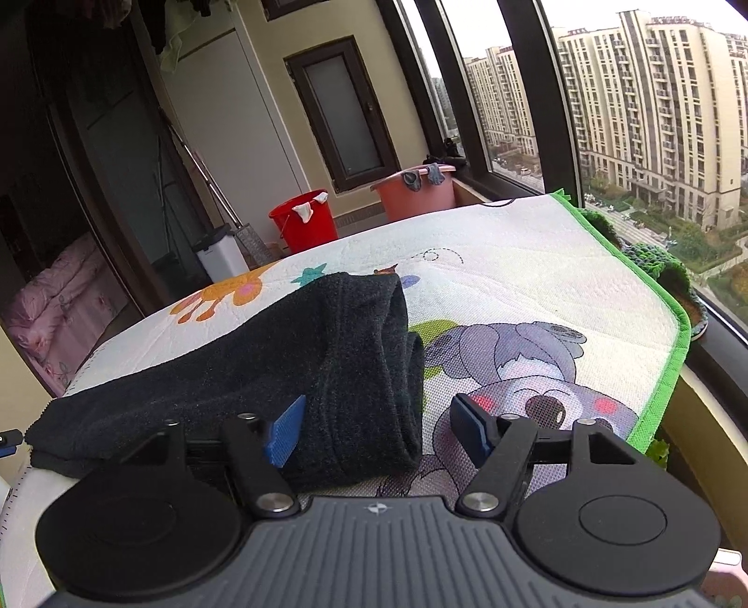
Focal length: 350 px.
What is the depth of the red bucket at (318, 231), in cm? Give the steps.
True size ≈ 28.4 cm
Edges: (280, 230), (330, 213)
Size in the image = √((330 − 280)² + (230 − 213)²) = 53 px
Distance from the camera = focal length × true size / size in the image = 350 × 28.4 / 53 = 187.5 cm
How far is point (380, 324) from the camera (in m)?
0.160
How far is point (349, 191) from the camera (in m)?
2.099
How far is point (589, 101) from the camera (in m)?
0.587
